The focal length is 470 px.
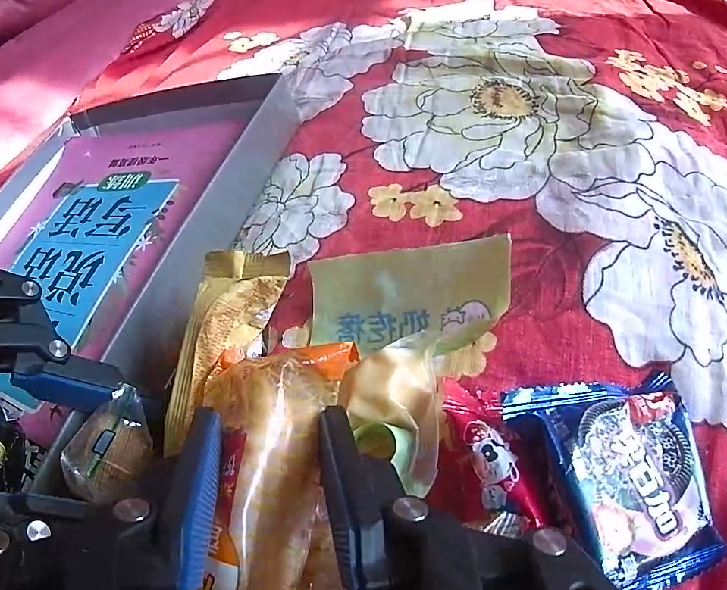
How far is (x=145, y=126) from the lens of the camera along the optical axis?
0.321m

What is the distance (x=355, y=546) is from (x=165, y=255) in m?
0.151

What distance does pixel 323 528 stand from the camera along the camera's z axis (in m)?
0.109

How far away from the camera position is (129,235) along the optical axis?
9.68 inches

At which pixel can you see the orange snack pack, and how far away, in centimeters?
(270,454), 10.5 centimeters

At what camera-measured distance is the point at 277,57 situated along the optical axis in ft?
1.197

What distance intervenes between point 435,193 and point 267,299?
0.099 metres

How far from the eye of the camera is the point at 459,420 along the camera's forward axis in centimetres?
12.8

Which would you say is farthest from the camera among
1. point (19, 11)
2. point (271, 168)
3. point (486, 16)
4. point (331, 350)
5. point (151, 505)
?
point (19, 11)

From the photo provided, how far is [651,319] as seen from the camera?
14.9 cm

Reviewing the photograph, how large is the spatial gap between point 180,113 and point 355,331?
0.794 feet

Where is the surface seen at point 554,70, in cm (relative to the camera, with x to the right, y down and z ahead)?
(12.7, -13.9, 25.4)

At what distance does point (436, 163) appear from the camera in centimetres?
22.5

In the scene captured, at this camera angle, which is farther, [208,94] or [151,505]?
[208,94]

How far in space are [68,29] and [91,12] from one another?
0.057 m

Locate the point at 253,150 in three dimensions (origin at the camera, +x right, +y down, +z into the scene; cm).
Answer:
(-5.8, -8.0, 24.2)

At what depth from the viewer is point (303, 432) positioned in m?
0.112

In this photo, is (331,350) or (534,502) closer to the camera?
(534,502)
